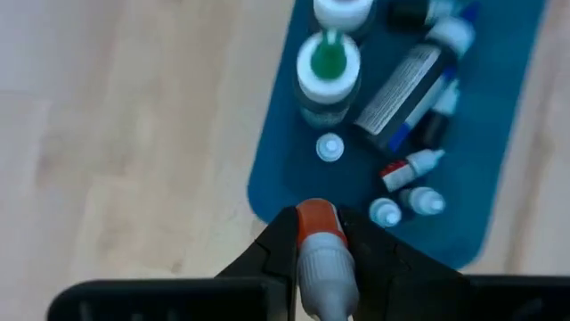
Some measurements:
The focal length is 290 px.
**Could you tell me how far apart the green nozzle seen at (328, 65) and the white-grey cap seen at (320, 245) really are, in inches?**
Around 3.6 inches.

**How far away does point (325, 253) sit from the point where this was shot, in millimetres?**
Somewhere near 71 millimetres.

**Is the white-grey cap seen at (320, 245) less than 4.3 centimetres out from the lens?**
no

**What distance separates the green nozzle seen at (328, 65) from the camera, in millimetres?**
It's roughly 136 millimetres from the lens.

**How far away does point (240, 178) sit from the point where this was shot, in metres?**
About 0.242 metres.

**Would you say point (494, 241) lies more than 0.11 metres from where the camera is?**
yes

